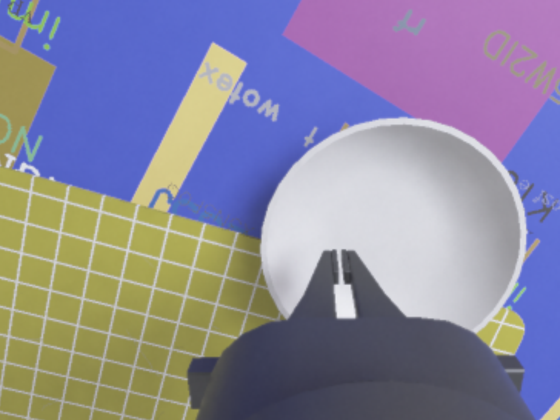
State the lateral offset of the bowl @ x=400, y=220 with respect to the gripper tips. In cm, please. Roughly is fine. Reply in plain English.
For the fingers to line up with the bowl @ x=400, y=220, the hand should shift 4 centimeters to the right.
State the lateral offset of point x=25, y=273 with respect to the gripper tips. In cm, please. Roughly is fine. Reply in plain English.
For the fingers to line up with point x=25, y=273, the hand should shift 18 centimeters to the left.
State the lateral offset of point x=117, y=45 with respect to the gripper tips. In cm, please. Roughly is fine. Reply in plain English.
For the fingers to line up with point x=117, y=45, the hand should shift 11 centimeters to the left.
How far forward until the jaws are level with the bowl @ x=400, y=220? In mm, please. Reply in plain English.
Projected onto the approach axis, the distance from the fingertips to the bowl @ x=400, y=220 comes to 39 millimeters.
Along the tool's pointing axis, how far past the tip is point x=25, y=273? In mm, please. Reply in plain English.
Along where the gripper points, the separation between its tips and point x=25, y=273 is 37 millimeters.
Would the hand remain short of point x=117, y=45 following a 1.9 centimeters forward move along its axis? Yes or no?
Yes.
